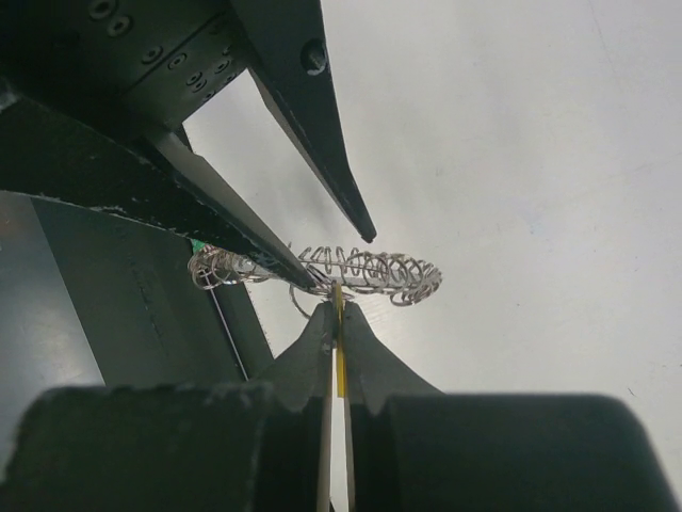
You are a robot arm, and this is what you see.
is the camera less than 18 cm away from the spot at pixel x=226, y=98 no
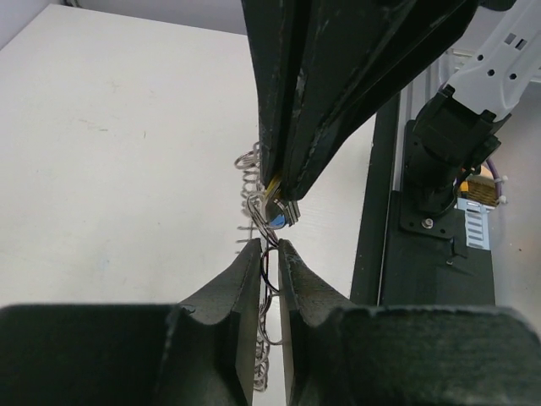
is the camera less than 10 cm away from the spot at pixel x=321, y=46 yes
